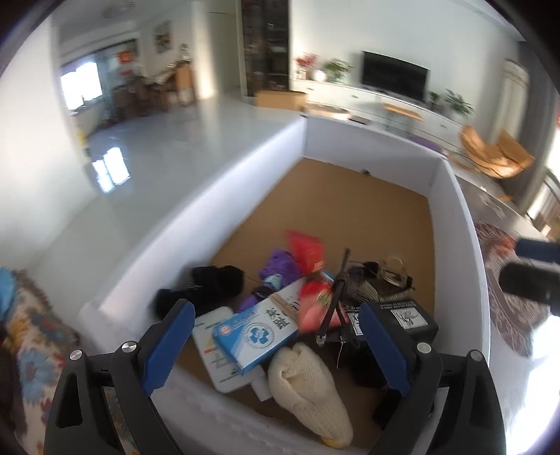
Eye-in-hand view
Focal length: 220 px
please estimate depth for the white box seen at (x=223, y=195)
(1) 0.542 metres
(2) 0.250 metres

2

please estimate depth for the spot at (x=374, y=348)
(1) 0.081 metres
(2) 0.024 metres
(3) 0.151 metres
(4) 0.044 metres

1

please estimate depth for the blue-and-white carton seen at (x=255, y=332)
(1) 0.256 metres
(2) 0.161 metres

2

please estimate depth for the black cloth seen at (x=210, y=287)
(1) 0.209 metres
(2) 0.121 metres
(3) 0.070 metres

1

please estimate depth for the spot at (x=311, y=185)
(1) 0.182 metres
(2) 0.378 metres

2

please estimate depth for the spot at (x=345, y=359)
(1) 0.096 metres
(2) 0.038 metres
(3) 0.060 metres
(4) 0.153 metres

4

